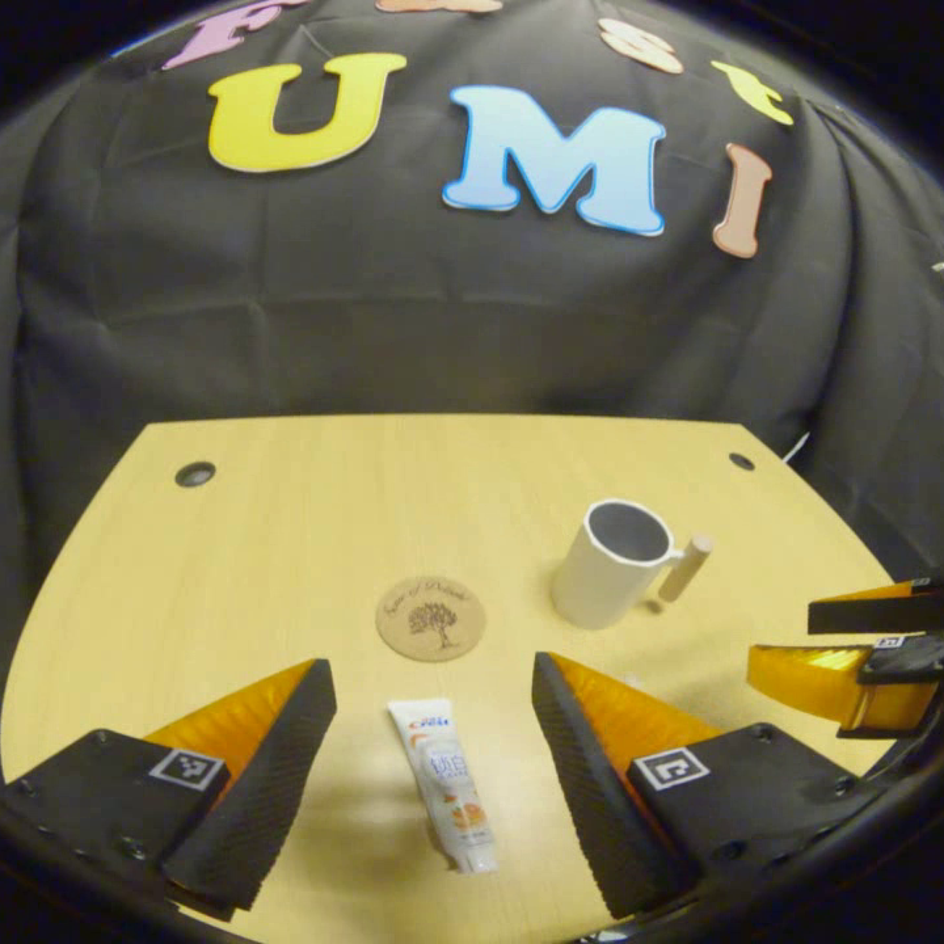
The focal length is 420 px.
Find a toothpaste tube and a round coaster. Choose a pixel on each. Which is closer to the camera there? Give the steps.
Toothpaste tube: at (421, 716), depth ≈ 26.2 cm
Round coaster: at (428, 607), depth ≈ 35.3 cm
Compare the depths: 26.2 < 35.3
Closer: toothpaste tube
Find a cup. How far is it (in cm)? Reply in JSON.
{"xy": [614, 585], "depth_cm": 30.0}
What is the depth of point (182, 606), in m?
0.314
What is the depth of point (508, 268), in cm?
57.6
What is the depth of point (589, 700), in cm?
10.0
